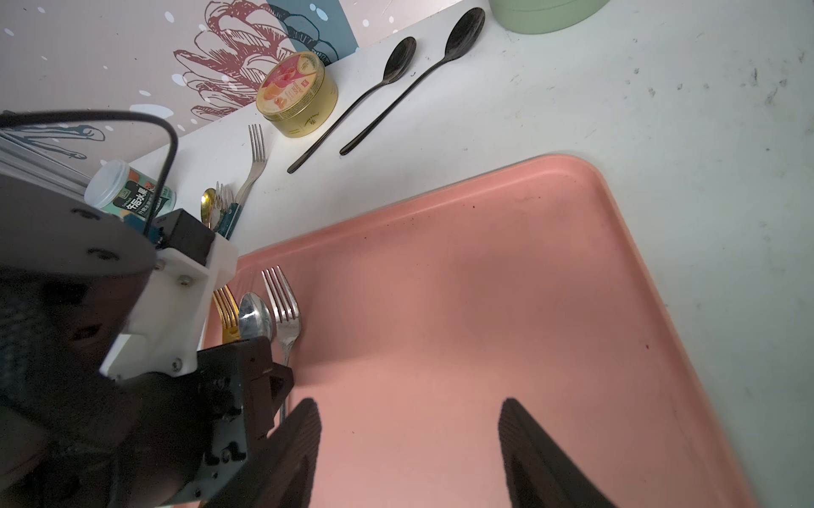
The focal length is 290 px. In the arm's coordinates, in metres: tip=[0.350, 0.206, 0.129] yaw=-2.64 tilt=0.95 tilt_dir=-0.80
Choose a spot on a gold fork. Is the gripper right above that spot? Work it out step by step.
Gold fork: pixel (224, 300)
Going straight down, the gripper lands at: (468, 404)
Error right in the picture ≈ -0.241 m
Error up in the picture ≈ 0.084 m
Picture right, in the arm's axes = (cos(yaw), sin(yaw)) = (cos(-2.64), sin(-2.64)) = (-0.877, -0.481)
Picture up, in the arm's axes = (-sin(yaw), cos(yaw)) = (0.481, -0.877)
Move = error right × picture right + error up × picture up = -0.241 × (-0.877, -0.481) + 0.084 × (0.481, -0.877) = (0.252, 0.042) m
Target = tip + move = (0.350, 0.206) + (0.252, 0.042) = (0.602, 0.248) m
Distance to move = √(0.252² + 0.042²) = 0.255 m
Lined up (within 0.02 m)? 0.255 ≥ 0.02, so no
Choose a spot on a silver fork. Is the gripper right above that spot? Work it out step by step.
Silver fork: pixel (281, 295)
Going straight down, the gripper lands at: (468, 404)
Error right in the picture ≈ -0.174 m
Error up in the picture ≈ 0.086 m
Picture right, in the arm's axes = (cos(yaw), sin(yaw)) = (cos(-2.64), sin(-2.64)) = (-0.877, -0.481)
Picture up, in the arm's axes = (-sin(yaw), cos(yaw)) = (0.481, -0.877)
Move = error right × picture right + error up × picture up = -0.174 × (-0.877, -0.481) + 0.086 × (0.481, -0.877) = (0.194, 0.008) m
Target = tip + move = (0.350, 0.206) + (0.194, 0.008) = (0.544, 0.214) m
Distance to move = √(0.194² + 0.008²) = 0.194 m
Lined up (within 0.02 m)? 0.194 ≥ 0.02, so no
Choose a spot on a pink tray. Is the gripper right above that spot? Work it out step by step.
Pink tray: pixel (476, 295)
Going straight down, the gripper lands at: (468, 404)
Error right in the picture ≈ 0.013 m
Error up in the picture ≈ 0.071 m
Picture right, in the arm's axes = (cos(yaw), sin(yaw)) = (cos(-2.64), sin(-2.64)) = (-0.877, -0.481)
Picture up, in the arm's axes = (-sin(yaw), cos(yaw)) = (0.481, -0.877)
Move = error right × picture right + error up × picture up = 0.013 × (-0.877, -0.481) + 0.071 × (0.481, -0.877) = (0.023, -0.069) m
Target = tip + move = (0.350, 0.206) + (0.023, -0.069) = (0.373, 0.137) m
Distance to move = √(0.023² + (-0.069)²) = 0.073 m
Lined up (within 0.02 m)? 0.073 ≥ 0.02, so no
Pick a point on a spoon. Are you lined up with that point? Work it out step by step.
Spoon: pixel (464, 34)
Going straight down, the gripper lands at: (468, 404)
Error right in the picture ≈ 0.026 m
Error up in the picture ≈ 0.345 m
Picture right, in the arm's axes = (cos(yaw), sin(yaw)) = (cos(-2.64), sin(-2.64)) = (-0.877, -0.481)
Picture up, in the arm's axes = (-sin(yaw), cos(yaw)) = (0.481, -0.877)
Move = error right × picture right + error up × picture up = 0.026 × (-0.877, -0.481) + 0.345 × (0.481, -0.877) = (0.143, -0.315) m
Target = tip + move = (0.350, 0.206) + (0.143, -0.315) = (0.493, -0.109) m
Distance to move = √(0.143² + (-0.315)²) = 0.346 m
Lined up (within 0.02 m)? 0.346 ≥ 0.02, so no
